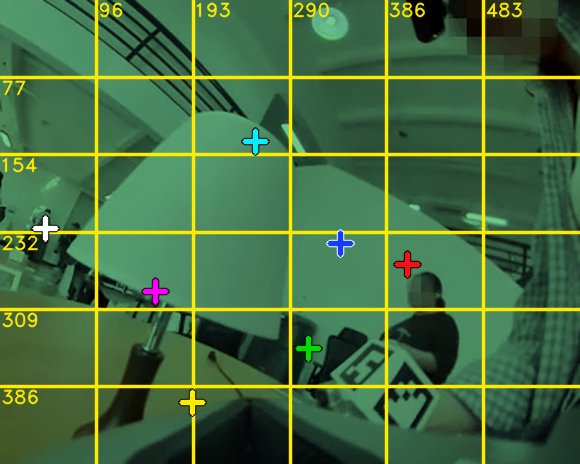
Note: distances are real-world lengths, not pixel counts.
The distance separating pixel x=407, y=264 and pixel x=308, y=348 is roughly 1.49 m.
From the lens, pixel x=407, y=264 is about 2.62 m away.
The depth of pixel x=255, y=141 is 0.19 m.
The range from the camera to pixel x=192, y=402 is 0.32 m.
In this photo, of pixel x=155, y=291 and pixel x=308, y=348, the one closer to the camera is pixel x=155, y=291.
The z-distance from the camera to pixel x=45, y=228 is 3.58 m.
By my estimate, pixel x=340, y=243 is 3.05 m from the camera.
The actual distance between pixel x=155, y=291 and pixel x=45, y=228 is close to 6.50 m.
